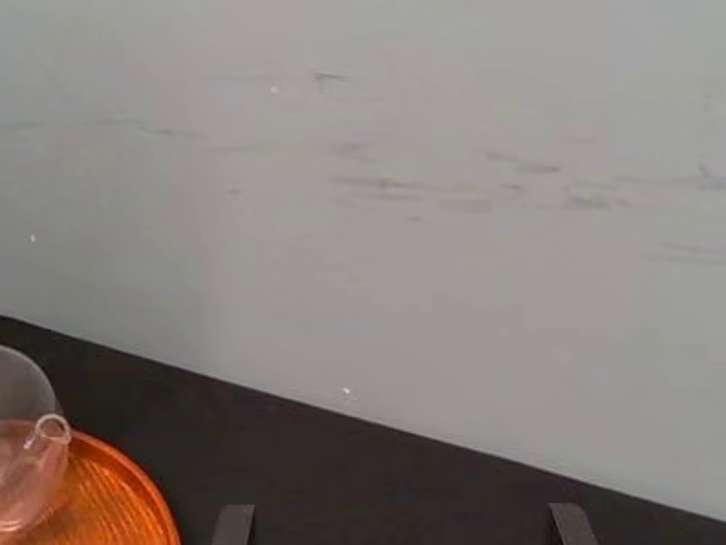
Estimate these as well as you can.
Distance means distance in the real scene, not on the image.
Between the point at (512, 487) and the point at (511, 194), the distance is 172 mm.
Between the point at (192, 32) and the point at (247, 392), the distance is 246 mm.
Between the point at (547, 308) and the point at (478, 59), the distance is 143 mm.
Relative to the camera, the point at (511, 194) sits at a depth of 402 mm.
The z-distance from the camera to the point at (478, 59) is 390 mm.
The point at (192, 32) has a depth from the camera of 467 mm.
